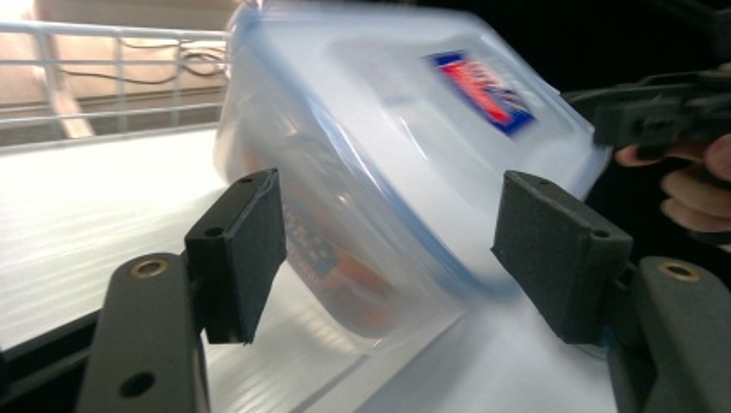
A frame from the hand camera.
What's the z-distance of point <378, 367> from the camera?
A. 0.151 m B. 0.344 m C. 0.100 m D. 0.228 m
B

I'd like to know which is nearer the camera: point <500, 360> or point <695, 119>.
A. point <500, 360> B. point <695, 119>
B

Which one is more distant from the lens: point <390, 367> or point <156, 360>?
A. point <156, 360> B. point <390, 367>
B

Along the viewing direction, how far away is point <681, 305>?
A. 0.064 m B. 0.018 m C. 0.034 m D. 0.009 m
A

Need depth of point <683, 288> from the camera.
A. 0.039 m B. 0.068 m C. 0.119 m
B

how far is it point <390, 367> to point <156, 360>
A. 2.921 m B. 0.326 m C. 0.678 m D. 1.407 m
B

